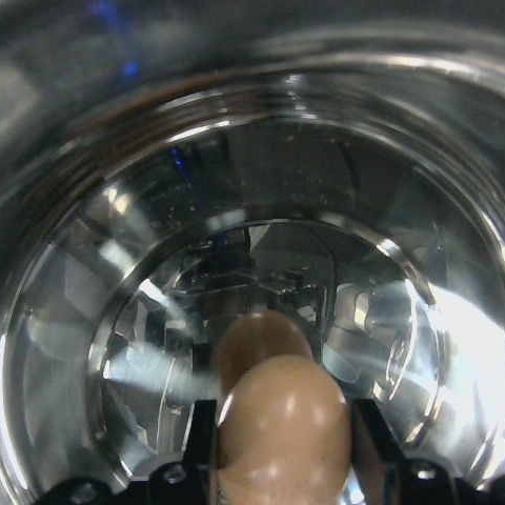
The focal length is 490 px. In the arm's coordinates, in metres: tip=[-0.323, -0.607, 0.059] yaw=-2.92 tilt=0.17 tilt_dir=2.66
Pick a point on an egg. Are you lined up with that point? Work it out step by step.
Egg: at (283, 433)
Spot straight below the gripper: (283, 428)
Gap right in the image ≈ -0.004 m
Gap up in the image ≈ 0.013 m
Image right, in the arm's axes = (cos(yaw), sin(yaw)) = (cos(-2.92), sin(-2.92)) = (-0.976, -0.220)
Image up, in the arm's axes = (-sin(yaw), cos(yaw)) = (0.220, -0.976)
Move = gap right × image right + gap up × image up = -0.004 × (-0.976, -0.220) + 0.013 × (0.220, -0.976) = (0.007, -0.012) m
Goal = tip + move = (-0.323, -0.607) + (0.007, -0.012) = (-0.316, -0.619) m
Distance to move = √(0.007² + (-0.012)²) = 0.014 m
Lined up (within 0.02 m)? 0.014 < 0.02, so yes
